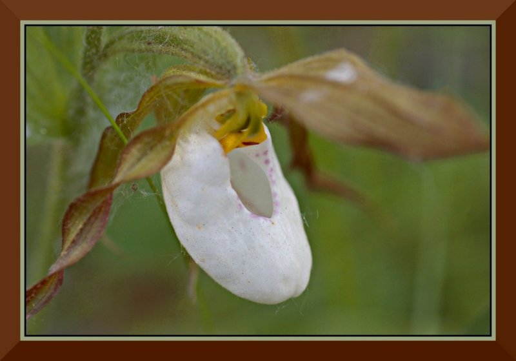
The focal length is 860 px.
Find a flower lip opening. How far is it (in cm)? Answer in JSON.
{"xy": [251, 183], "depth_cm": 10.3}
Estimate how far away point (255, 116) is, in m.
0.097
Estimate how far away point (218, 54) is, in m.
0.095
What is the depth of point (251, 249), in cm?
9.5
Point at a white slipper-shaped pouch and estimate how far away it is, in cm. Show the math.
Location: (237, 217)
Edge pixels: (182, 135), (293, 296)
Size in the image = sqrt((293 - 182)**2 + (296 - 135)**2) = 196 px
Actual size ~ 2.2 cm
Depth = focal length * actual size / size in the image = 860 * 2.2 / 196 = 9.7 cm
